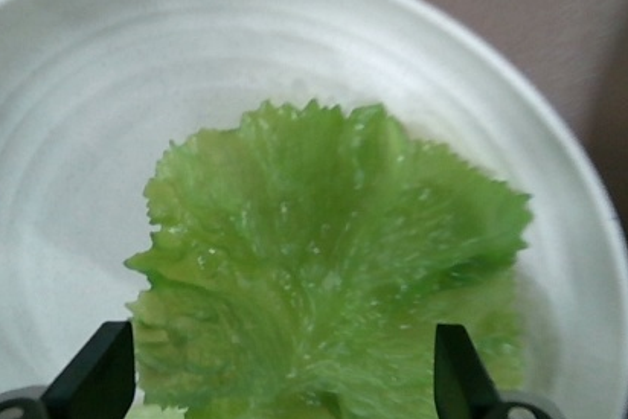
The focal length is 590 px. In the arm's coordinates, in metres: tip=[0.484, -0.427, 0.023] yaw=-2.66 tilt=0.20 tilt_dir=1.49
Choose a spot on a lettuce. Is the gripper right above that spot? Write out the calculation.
Lettuce: pixel (323, 294)
Where the gripper would land: (283, 363)
Offset right in the picture ≈ 0.012 m
Offset up in the picture ≈ 0.023 m
Picture right, in the arm's axes = (cos(yaw), sin(yaw)) = (cos(-2.66), sin(-2.66)) = (-0.886, -0.463)
Picture up, in the arm's axes = (-sin(yaw), cos(yaw)) = (0.463, -0.886)
Move = offset right × picture right + offset up × picture up = 0.012 × (-0.886, -0.463) + 0.023 × (0.463, -0.886) = (0.000, -0.026) m
Target = tip + move = (0.484, -0.427) + (0.000, -0.026) = (0.484, -0.453) m
Length of the move = √(0.000² + (-0.026)²) = 0.026 m
Lined up (within 0.02 m)? 0.026 ≥ 0.02, so no
